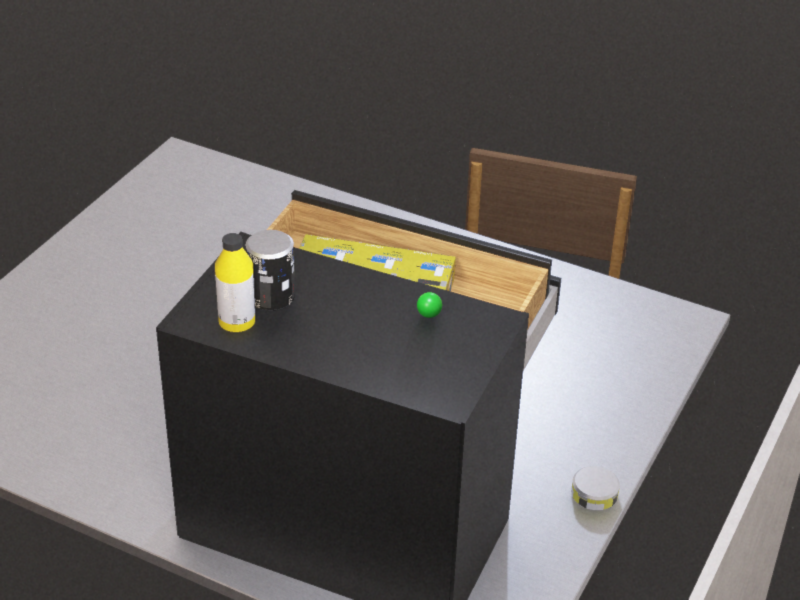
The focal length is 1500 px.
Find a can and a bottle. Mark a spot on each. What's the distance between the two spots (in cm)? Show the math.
Can: at (595, 488), depth ≈ 269.2 cm
Bottle: at (234, 285), depth ≈ 227.1 cm
Gap in the image plane ≈ 70.0 cm
Depth gap = 269.2 − 227.1 = 42.1 cm
Distance = √(gap in the image plane² + depth gap²) = √(70.0² + 42.1²) = 81.7 cm
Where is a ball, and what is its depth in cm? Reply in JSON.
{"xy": [429, 305], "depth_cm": 233.9}
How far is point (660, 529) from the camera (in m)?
3.94
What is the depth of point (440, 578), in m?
2.40
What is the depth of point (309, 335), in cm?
232.6
